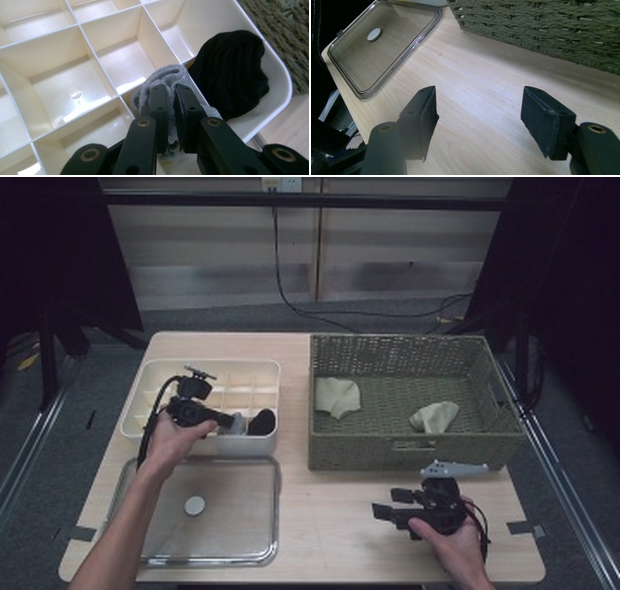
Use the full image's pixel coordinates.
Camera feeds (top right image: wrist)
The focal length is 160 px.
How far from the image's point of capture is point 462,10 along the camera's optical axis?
0.189m

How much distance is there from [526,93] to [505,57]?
0.090 metres

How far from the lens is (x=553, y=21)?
0.400 ft

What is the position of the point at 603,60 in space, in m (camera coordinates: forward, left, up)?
(0.120, -0.106, 0.020)

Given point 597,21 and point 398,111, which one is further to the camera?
point 398,111

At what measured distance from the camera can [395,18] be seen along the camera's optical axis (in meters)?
0.342

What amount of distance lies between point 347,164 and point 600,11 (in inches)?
6.06

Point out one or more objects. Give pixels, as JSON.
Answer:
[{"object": "clear lid", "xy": [379, 46]}]

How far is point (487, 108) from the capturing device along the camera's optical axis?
0.155m

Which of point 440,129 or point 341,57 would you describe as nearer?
point 440,129

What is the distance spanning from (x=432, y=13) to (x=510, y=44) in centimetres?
17.5

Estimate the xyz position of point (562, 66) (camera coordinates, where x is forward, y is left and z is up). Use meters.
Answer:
(0.144, -0.089, 0.018)

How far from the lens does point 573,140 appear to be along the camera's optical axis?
0.215 feet

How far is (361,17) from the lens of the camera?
1.437 ft

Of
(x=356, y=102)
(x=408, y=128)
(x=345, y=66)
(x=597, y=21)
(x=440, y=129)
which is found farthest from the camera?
(x=345, y=66)

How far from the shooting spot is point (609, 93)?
0.392 feet

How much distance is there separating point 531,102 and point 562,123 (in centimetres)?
2.2

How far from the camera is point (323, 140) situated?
422 mm
